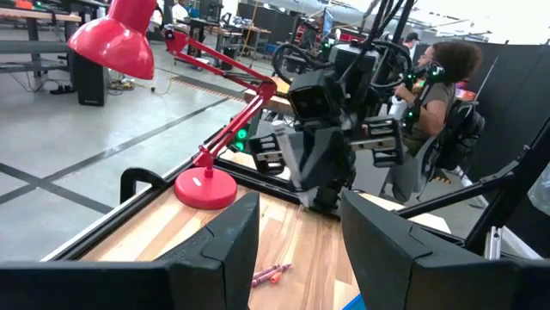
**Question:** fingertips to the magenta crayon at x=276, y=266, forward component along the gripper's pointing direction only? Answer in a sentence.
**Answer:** Along the gripper's pointing direction, the magenta crayon at x=276, y=266 lies ahead of the fingertips by 32 centimeters.

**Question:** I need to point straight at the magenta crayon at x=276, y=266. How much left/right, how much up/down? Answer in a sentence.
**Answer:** For a straight-on approach to the magenta crayon at x=276, y=266, shift the end effector 1 centimeter to the left and 31 centimeters down.

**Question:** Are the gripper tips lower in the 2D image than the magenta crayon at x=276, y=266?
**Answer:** No.

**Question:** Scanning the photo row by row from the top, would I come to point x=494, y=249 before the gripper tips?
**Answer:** No.

